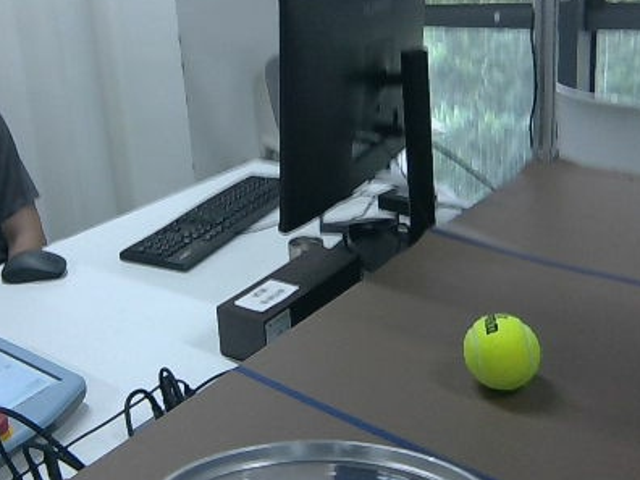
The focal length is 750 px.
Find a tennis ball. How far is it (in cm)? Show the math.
Location: (500, 346)
Edges: (501, 314), (501, 390)
Size in pixels = 390 − 314 = 76 px
Real size ≈ 6.7 cm
Distance from the camera = focal length × real size / size in pixels = 750 × 6.7 / 76 = 66.1 cm
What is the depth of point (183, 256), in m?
1.240
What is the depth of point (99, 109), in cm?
251.0
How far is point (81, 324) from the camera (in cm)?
107.0
